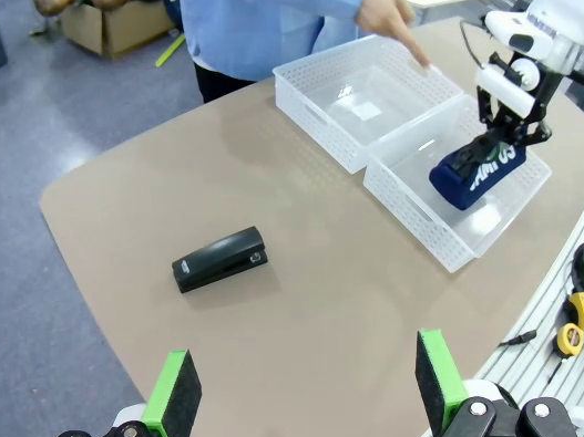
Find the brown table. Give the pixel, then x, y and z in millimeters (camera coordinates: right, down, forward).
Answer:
(340,285), at (64, 88, 519)

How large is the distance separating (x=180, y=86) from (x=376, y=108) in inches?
63.62

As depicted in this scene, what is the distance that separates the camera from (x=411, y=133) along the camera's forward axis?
0.620 m

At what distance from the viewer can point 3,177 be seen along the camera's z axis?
1.608 m

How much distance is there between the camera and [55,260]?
142.5 centimetres

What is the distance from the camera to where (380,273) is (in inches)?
21.14

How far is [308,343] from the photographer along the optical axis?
1.547ft

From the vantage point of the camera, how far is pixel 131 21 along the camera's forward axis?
2000 mm

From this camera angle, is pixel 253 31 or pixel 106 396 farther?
pixel 106 396

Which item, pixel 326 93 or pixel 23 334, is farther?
pixel 23 334

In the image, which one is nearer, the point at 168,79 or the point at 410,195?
the point at 410,195

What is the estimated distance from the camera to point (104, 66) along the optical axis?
2.105m

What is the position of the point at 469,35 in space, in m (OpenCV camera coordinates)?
(0.502, -0.518, 0.982)

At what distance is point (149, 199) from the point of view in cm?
55.4

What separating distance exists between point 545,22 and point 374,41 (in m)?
0.407

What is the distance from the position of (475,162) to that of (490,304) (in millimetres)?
209

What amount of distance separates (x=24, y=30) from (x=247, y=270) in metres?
3.060

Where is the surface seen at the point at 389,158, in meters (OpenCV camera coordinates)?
(0.155, -0.095, 0.621)
